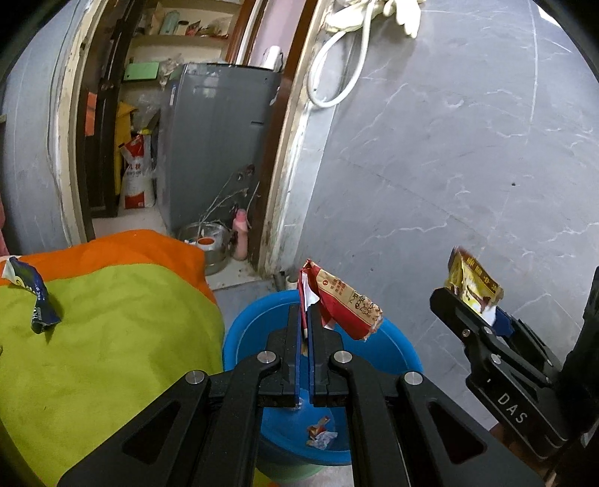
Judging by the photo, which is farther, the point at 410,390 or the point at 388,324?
the point at 388,324

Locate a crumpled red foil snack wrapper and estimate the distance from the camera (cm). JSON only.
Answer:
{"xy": [341, 304], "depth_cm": 11.5}

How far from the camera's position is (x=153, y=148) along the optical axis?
1.130 m

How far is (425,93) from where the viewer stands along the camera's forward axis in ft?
1.357

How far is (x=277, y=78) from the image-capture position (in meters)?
0.825

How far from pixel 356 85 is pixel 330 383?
0.781 meters

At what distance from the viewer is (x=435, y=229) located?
486 mm

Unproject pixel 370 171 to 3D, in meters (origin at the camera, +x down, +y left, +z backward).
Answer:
(-0.235, -0.200, -0.615)

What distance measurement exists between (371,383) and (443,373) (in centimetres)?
63.8

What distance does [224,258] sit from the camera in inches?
36.83

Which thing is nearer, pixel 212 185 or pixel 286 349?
pixel 286 349

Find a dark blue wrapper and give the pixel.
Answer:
(40, 294)

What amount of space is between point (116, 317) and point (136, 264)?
67mm

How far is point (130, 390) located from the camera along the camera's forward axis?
0.088 meters

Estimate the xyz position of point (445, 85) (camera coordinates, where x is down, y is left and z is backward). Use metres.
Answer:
(-0.405, -0.351, -0.361)

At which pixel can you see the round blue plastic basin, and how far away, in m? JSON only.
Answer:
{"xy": [397, 356], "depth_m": 0.300}

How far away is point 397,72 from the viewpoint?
1.472ft

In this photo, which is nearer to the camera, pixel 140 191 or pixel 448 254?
pixel 448 254

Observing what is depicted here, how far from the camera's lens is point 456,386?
447mm

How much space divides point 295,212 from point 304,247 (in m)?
0.152
